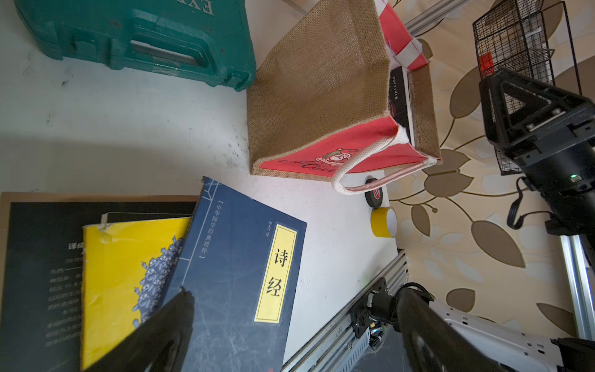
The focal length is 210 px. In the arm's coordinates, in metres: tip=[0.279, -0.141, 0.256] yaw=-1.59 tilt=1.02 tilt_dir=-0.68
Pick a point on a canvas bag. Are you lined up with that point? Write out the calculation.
Canvas bag: at (323, 129)
Going straight down, the gripper lands at: (199, 276)
Error right in the image ≈ 0.122 m
Error up in the image ≈ 0.160 m
Image right, in the arm's axes = (cos(yaw), sin(yaw)) = (cos(-1.59), sin(-1.59)) = (-0.019, -1.000)
Image up, in the arm's axes = (-sin(yaw), cos(yaw)) = (1.000, -0.019)
Move = error right × image right + error up × image up = 0.122 × (-0.019, -1.000) + 0.160 × (1.000, -0.019) = (0.158, -0.125) m
Goal = tip + move = (0.279, -0.141) + (0.158, -0.125) = (0.437, -0.266) m
Length of the move = √(0.158² + (-0.125)²) = 0.201 m
Lined up (within 0.02 m)? 0.201 ≥ 0.02, so no
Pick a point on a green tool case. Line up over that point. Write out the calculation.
Green tool case: at (187, 39)
Going straight down, the gripper lands at: (199, 276)
Error right in the image ≈ -0.024 m
Error up in the image ≈ 0.273 m
Image right, in the arm's axes = (cos(yaw), sin(yaw)) = (cos(-1.59), sin(-1.59)) = (-0.019, -1.000)
Image up, in the arm's axes = (-sin(yaw), cos(yaw)) = (1.000, -0.019)
Move = error right × image right + error up × image up = -0.024 × (-0.019, -1.000) + 0.273 × (1.000, -0.019) = (0.273, 0.019) m
Goal = tip + move = (0.279, -0.141) + (0.273, 0.019) = (0.552, -0.122) m
Length of the move = √(0.273² + 0.019²) = 0.274 m
Already lined up (within 0.02 m)? 0.274 ≥ 0.02, so no
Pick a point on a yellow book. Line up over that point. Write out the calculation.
Yellow book: at (131, 251)
Going straight down, the gripper lands at: (199, 276)
Error right in the image ≈ -0.049 m
Error up in the image ≈ 0.021 m
Image right, in the arm's axes = (cos(yaw), sin(yaw)) = (cos(-1.59), sin(-1.59)) = (-0.019, -1.000)
Image up, in the arm's axes = (-sin(yaw), cos(yaw)) = (1.000, -0.019)
Move = error right × image right + error up × image up = -0.049 × (-0.019, -1.000) + 0.021 × (1.000, -0.019) = (0.022, 0.049) m
Goal = tip + move = (0.279, -0.141) + (0.022, 0.049) = (0.301, -0.092) m
Length of the move = √(0.022² + 0.049²) = 0.054 m
Already lined up (within 0.02 m)? 0.054 ≥ 0.02, so no
